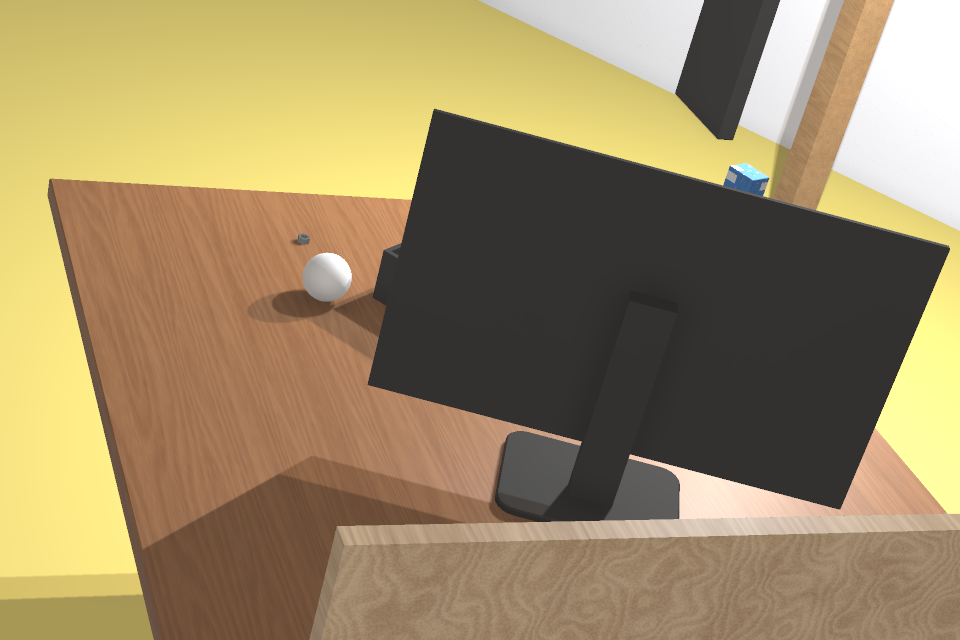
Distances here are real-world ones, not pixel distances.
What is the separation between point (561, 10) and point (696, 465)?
3.424m

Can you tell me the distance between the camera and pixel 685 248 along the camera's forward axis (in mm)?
1859

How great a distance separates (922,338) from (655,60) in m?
1.417

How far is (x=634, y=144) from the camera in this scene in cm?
467.4

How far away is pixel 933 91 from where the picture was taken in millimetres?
4617

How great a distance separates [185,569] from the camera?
1743mm

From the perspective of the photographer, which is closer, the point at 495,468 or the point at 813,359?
the point at 813,359

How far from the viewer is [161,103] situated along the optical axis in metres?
4.189

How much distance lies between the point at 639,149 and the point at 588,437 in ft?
9.115

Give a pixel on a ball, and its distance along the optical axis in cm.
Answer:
[327, 277], 223.2 cm

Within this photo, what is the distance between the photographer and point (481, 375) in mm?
1965

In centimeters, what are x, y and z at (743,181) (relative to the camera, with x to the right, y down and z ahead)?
(39.0, -20.5, 251.5)

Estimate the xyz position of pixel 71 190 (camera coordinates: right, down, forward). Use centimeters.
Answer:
(-57.0, -18.1, 237.3)

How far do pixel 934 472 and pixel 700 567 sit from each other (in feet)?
7.974

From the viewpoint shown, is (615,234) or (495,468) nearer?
(615,234)

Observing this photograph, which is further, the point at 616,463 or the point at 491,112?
the point at 491,112

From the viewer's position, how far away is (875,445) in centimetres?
228.9

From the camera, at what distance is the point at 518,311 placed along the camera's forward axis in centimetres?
192.0
